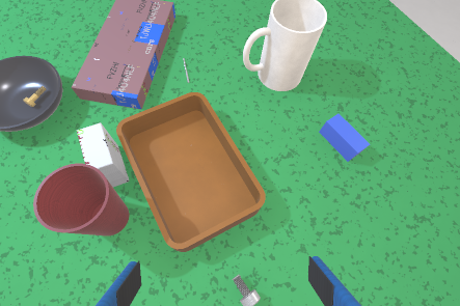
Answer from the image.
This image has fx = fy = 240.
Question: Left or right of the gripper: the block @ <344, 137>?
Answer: Right, that's it.

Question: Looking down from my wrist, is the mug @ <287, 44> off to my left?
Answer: No

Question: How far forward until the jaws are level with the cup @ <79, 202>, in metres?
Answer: That'd be 0.20 metres.

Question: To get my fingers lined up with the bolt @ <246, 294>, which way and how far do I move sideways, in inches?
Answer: It's 1 inch right.

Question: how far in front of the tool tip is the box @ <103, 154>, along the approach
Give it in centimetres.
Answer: 21 centimetres or so.

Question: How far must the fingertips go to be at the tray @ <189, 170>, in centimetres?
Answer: About 27 centimetres from the tray @ <189, 170>.

